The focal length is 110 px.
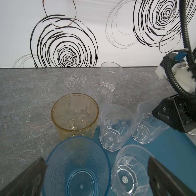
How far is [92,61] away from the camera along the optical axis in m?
0.598

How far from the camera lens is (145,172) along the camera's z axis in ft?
0.733

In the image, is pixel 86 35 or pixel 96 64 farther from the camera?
pixel 96 64

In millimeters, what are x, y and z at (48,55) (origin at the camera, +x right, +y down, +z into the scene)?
(-237, -191, 525)

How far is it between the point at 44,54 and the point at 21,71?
0.403 ft

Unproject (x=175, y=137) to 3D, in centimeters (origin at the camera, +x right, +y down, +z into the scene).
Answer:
(24.1, 11.7, 34.5)

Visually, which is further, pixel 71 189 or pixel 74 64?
pixel 74 64

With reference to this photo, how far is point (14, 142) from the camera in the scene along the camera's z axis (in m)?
0.281

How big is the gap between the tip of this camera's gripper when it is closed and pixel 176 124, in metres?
0.192

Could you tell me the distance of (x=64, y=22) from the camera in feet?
1.519

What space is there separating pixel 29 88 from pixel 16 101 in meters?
0.067

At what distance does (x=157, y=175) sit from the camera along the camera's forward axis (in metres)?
0.078

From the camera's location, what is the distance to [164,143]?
1.076 feet

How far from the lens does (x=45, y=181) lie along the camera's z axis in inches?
4.93

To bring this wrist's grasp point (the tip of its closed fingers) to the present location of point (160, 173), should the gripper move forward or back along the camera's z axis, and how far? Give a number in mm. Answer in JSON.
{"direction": "back", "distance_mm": 18}

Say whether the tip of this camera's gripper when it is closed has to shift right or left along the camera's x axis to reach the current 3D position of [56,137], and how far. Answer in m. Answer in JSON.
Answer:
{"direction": "left", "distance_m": 0.114}

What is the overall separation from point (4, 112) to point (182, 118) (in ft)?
1.522

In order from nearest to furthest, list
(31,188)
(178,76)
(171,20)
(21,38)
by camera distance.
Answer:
(31,188), (178,76), (21,38), (171,20)

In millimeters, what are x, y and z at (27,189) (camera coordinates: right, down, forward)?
(-46, 56, 70)

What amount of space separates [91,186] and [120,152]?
10.7cm

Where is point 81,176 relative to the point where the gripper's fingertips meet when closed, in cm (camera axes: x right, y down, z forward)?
(-3.5, 11.3, 15.1)

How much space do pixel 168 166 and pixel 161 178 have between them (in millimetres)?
277

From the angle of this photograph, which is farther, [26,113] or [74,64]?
[74,64]

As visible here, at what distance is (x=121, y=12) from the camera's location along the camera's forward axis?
48.2 centimetres

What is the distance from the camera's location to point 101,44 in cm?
55.1

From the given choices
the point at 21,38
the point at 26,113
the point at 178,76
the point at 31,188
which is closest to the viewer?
the point at 31,188

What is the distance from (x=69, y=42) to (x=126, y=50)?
30.1cm
